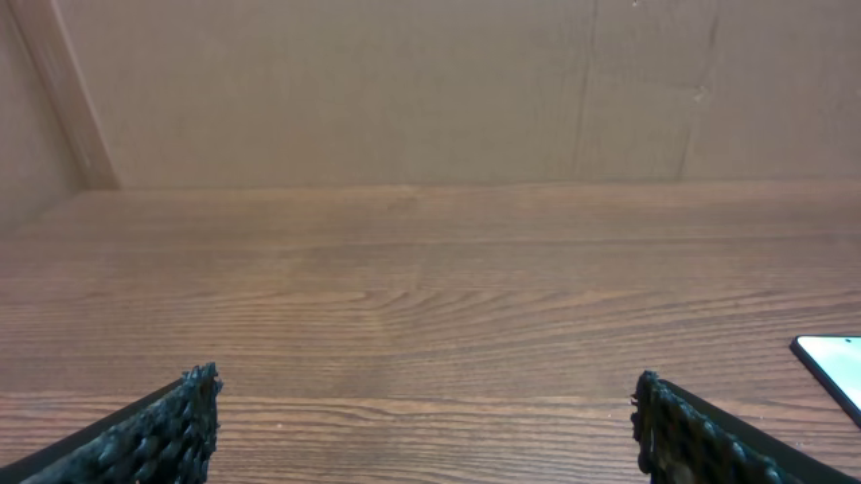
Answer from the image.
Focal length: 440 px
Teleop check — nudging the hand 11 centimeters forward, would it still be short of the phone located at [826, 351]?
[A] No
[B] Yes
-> B
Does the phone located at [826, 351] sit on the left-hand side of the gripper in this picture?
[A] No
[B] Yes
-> A
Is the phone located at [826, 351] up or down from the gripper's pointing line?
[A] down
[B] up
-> A
